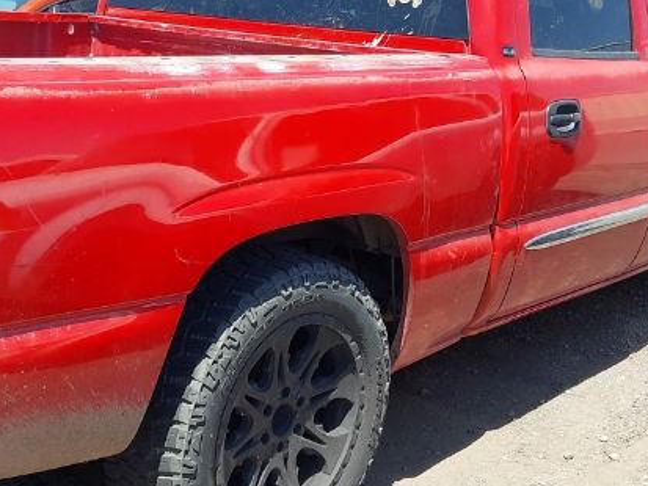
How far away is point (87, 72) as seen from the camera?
214 centimetres

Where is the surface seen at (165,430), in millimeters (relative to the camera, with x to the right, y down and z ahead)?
(-380, 450, 2481)

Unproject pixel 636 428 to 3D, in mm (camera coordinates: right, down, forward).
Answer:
(1164, 699, 4112)

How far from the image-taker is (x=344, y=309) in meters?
2.83

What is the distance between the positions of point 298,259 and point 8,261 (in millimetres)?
907

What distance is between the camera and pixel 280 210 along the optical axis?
2550mm

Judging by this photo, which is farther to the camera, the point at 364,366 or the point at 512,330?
the point at 512,330

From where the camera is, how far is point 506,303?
3.55 meters

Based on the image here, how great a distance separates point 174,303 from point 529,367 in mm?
2580

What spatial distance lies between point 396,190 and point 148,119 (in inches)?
34.5

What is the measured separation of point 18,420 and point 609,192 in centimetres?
243

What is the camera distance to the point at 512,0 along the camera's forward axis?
130 inches

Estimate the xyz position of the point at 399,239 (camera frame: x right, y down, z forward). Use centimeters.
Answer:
(21, -1, 300)

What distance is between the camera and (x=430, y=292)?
3.14 metres

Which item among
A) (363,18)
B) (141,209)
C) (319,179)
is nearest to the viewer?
(141,209)

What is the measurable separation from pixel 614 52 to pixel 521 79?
71cm

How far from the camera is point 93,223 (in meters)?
2.14

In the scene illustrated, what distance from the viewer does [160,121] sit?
2245mm

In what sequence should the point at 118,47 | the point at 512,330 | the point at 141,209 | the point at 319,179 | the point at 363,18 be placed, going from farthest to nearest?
1. the point at 512,330
2. the point at 118,47
3. the point at 363,18
4. the point at 319,179
5. the point at 141,209

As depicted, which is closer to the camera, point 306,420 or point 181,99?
point 181,99

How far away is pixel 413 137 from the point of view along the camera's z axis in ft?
9.48

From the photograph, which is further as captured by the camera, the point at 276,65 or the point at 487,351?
the point at 487,351

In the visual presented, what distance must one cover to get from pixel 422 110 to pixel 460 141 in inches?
8.3
